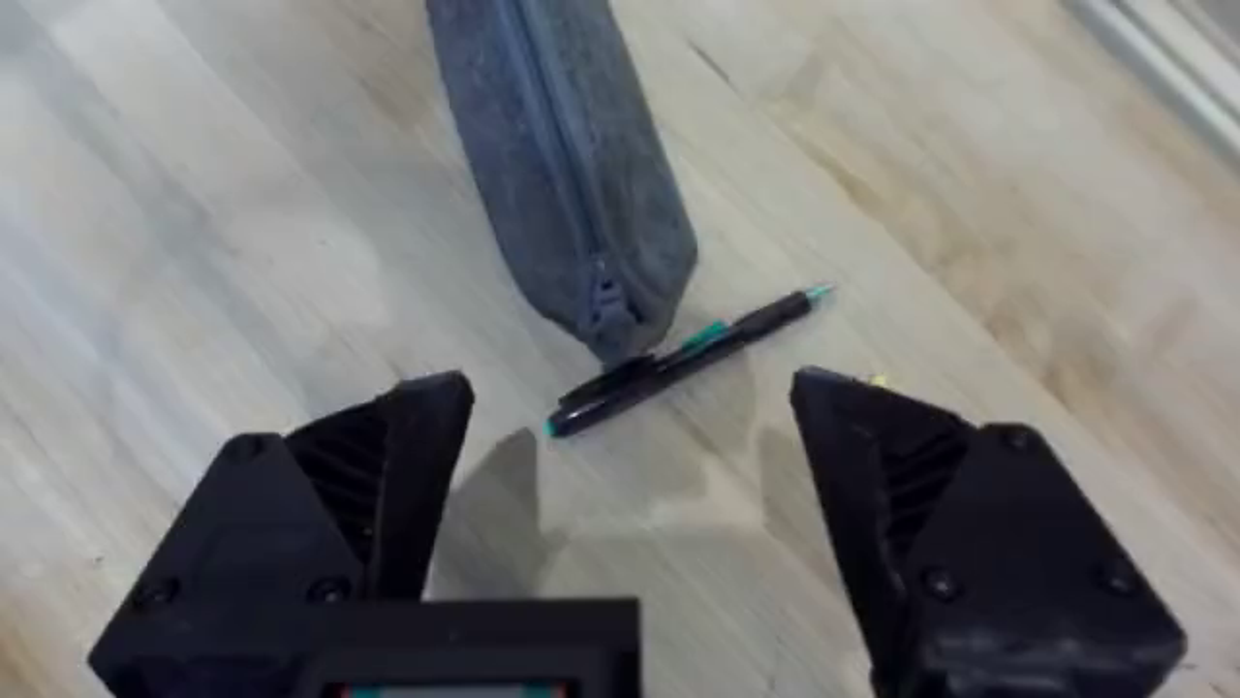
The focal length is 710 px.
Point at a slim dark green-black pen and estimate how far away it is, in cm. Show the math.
Pixel: (682, 363)
Edges: (547, 425), (826, 285)
Size in pixels = √((826 − 547)² + (425 − 285)²) = 312 px
Real size ≈ 14.1 cm
Depth = focal length × real size ÷ size in pixels = 710 × 14.1 ÷ 312 = 32.1 cm
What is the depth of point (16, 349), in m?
0.305
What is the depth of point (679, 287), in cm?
30.0
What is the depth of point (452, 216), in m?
0.327
